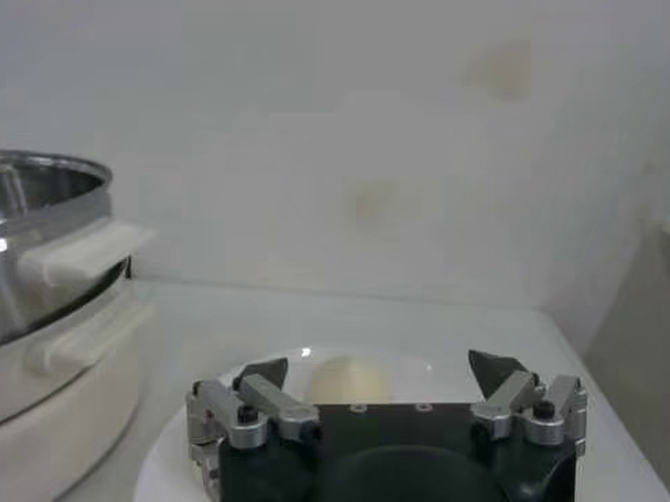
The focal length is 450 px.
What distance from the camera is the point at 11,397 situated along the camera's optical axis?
303mm

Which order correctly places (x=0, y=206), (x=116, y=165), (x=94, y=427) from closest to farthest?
(x=94, y=427) → (x=0, y=206) → (x=116, y=165)

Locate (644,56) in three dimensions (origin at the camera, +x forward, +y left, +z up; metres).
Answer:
(0.515, -0.369, 0.232)

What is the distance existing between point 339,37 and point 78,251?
384 mm

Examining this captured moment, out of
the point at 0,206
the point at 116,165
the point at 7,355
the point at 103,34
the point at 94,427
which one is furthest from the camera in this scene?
the point at 116,165

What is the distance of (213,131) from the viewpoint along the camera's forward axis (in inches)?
23.51

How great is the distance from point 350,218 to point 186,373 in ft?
0.923

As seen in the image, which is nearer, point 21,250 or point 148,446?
point 21,250

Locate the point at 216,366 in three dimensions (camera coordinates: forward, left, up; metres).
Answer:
(0.532, 0.138, -0.135)

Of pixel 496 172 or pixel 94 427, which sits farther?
pixel 496 172

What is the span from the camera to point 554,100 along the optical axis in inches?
21.29

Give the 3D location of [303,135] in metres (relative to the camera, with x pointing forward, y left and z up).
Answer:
(0.586, 0.040, 0.148)

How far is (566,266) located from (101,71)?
26.26 inches

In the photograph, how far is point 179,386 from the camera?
1.626 feet

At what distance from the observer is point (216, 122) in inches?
23.30

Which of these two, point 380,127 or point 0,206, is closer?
point 0,206

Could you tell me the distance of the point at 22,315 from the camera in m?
0.295

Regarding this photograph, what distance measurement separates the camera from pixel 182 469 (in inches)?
15.09

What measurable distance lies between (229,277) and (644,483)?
0.548 metres

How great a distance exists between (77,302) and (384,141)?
1.278 feet

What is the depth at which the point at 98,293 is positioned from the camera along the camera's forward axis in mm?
369

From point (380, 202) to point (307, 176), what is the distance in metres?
0.102

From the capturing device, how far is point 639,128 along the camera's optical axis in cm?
54.2
